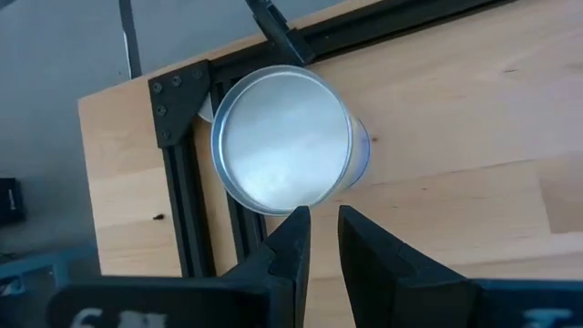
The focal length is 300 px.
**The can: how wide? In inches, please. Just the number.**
2.7

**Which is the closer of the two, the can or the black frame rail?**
can

